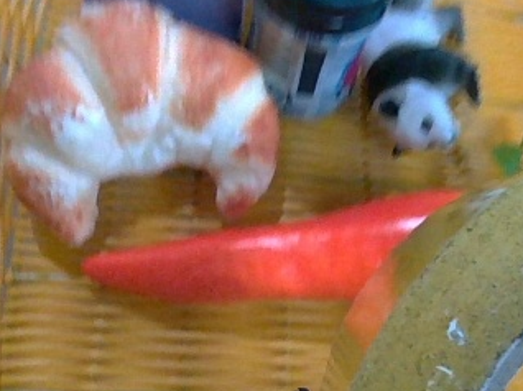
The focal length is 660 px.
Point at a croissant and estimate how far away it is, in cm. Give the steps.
Location: (142, 104)
Edges: (1, 138), (267, 92)
Span in pixels = √((267 - 1)² + (138 - 92)²) = 270 px
Actual span ≈ 9.5 cm
Depth = focal length · actual span / span in pixels = 660 · 9.5 / 270 = 23.2 cm
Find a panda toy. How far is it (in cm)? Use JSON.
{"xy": [421, 89], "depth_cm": 25.3}
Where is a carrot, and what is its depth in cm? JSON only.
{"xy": [267, 252], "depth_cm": 23.6}
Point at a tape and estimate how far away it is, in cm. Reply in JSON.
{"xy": [397, 368], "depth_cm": 7.9}
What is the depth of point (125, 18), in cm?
22.4
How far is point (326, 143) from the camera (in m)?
0.28
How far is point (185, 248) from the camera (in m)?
0.24
